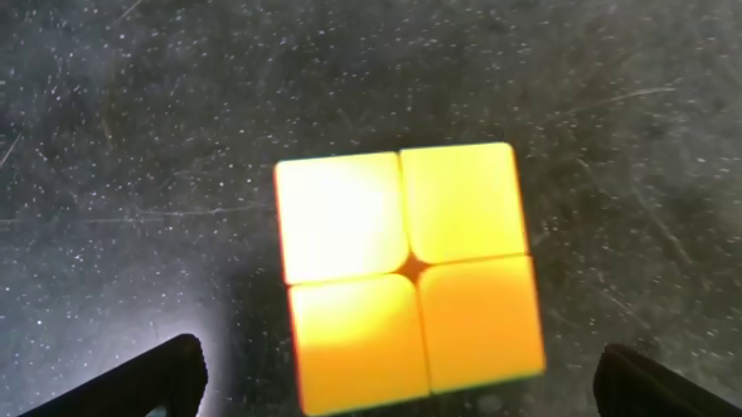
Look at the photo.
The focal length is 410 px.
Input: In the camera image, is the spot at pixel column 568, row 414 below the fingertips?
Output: yes
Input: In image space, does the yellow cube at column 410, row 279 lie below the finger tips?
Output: no
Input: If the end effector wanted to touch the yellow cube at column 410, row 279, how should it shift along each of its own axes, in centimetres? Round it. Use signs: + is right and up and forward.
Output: (0, 2, 0)
